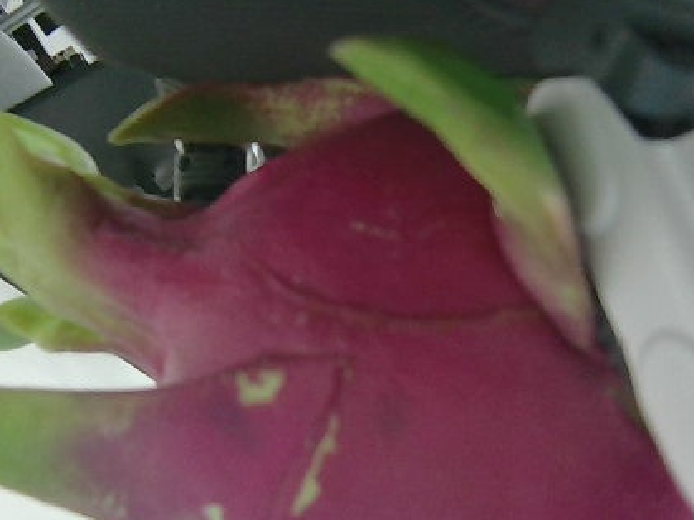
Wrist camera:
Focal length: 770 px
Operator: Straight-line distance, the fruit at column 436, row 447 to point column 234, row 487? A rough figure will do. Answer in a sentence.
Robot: In the real scene, the fruit at column 436, row 447 and point column 234, row 487 are separated by 3 cm, point to point.
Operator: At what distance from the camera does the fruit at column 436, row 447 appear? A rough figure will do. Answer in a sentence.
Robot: The distance from the camera to the fruit at column 436, row 447 is 10 cm.
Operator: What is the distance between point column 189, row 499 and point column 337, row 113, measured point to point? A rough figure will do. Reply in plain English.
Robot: Straight-line distance, point column 189, row 499 to point column 337, row 113: 6 cm.
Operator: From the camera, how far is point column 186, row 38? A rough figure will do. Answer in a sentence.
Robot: In this image, the depth of point column 186, row 38 is roughly 9 cm.
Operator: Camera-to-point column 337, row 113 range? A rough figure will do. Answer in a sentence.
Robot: The z-distance from the camera to point column 337, row 113 is 11 cm.
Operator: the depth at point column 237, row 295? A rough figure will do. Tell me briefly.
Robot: Point column 237, row 295 is at a depth of 10 cm.
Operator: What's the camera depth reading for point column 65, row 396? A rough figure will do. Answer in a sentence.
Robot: The distance from the camera to point column 65, row 396 comes out to 12 cm.
